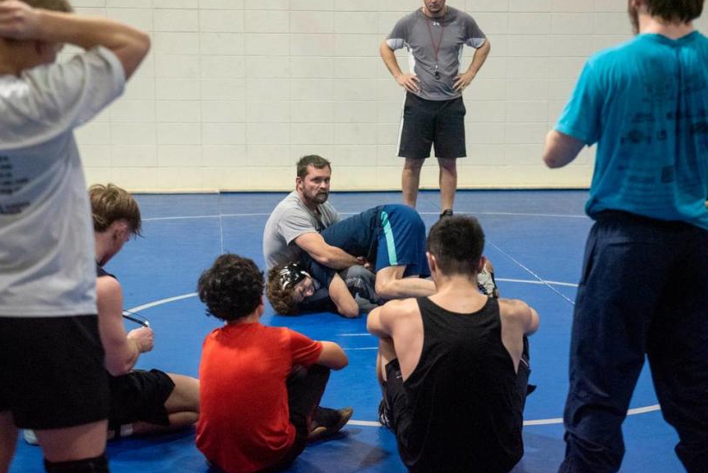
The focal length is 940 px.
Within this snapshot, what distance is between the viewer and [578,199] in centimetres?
1189

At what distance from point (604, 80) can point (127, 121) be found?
32.9 feet

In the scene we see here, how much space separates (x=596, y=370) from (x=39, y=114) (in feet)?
6.09

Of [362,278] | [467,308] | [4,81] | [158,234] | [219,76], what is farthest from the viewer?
[219,76]

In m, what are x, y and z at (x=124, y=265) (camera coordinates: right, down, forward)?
(-1.93, 0.25, 7.91)

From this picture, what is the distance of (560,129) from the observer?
9.50ft

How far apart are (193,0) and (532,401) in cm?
860

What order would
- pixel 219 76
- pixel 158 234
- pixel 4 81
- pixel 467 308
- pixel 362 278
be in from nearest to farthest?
1. pixel 4 81
2. pixel 467 308
3. pixel 362 278
4. pixel 158 234
5. pixel 219 76

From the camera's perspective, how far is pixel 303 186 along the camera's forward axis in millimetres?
6616

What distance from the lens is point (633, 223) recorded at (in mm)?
2929

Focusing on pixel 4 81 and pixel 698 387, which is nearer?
pixel 4 81

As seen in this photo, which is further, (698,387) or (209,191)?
(209,191)

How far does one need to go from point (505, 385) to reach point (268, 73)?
9.14m

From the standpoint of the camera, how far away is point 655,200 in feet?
9.46

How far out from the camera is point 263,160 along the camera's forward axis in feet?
40.9

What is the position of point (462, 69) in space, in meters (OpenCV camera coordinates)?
(1.41, -2.19, 12.35)

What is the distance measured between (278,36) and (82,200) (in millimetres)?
10092

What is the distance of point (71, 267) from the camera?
232cm

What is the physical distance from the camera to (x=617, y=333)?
2.97 m

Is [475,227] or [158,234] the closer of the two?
[475,227]

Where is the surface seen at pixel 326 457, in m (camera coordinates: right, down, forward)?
(-0.12, 0.96, 4.10)

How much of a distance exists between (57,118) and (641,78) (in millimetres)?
1692

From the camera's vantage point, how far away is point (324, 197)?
667 cm
